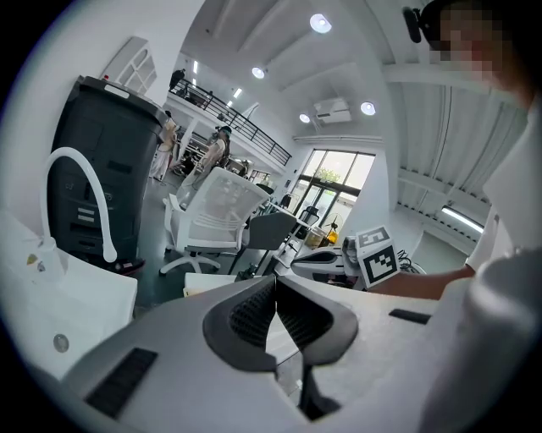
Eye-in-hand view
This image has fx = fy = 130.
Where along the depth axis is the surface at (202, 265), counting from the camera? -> Around 1033 mm
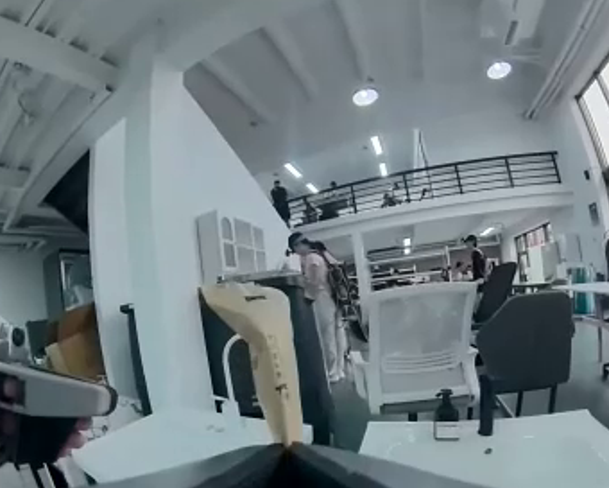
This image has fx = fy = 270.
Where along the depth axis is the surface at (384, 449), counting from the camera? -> Around 566 mm
